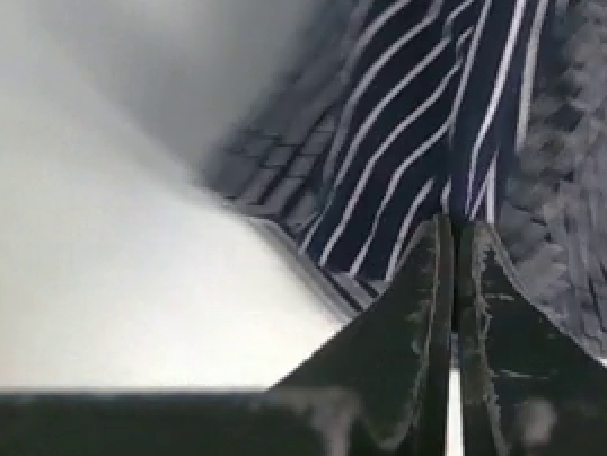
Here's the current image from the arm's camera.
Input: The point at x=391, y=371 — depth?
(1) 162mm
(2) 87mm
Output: (2)
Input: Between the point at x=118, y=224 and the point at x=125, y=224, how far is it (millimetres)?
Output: 2mm
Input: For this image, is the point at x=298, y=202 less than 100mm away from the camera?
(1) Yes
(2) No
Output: (2)
